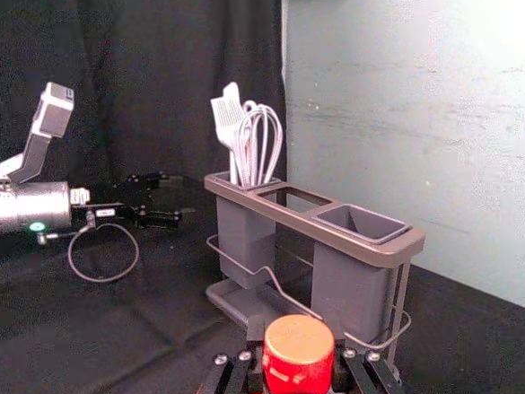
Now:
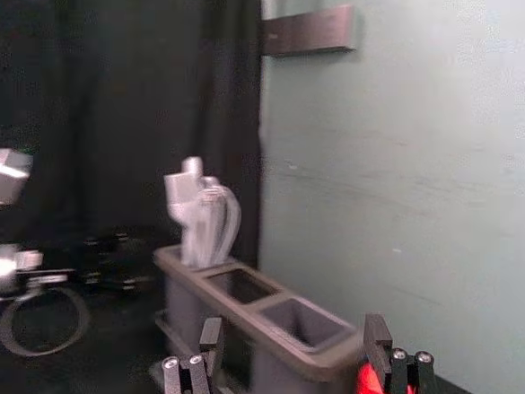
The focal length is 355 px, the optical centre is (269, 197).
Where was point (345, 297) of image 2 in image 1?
hidden
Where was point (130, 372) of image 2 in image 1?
[186, 294]
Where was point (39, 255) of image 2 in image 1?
[88, 192]
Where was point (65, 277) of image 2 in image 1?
[114, 212]
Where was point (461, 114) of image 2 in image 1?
[498, 32]
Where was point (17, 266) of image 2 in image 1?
[70, 201]
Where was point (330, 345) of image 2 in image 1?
[392, 237]
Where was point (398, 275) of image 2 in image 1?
[429, 207]
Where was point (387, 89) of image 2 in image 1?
[415, 13]
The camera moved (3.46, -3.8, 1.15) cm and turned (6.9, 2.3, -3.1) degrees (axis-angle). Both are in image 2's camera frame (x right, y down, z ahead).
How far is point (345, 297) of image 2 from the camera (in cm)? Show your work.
Match in image 1: hidden, so can't triangulate
Depth ~ 89.6 cm
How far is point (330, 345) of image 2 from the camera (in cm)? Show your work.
Match in image 1: (392, 237)
Lens distortion: small
Corrected for the turn = (392, 237) rotated by (-6.9, -2.3, 3.1) degrees = (375, 287)
Disparity in y = 287 - 345 = -58 px
Pixels from centre = 287 - 197 = 90 px
Depth = (focal length * move down - pixels from centre * move ahead) / disparity = (355 * (-3.8) - 90 * 1.15) / (-58) = (-1349 - 103.5) / (-58) = -1452.5 / (-58) = 25.0 cm
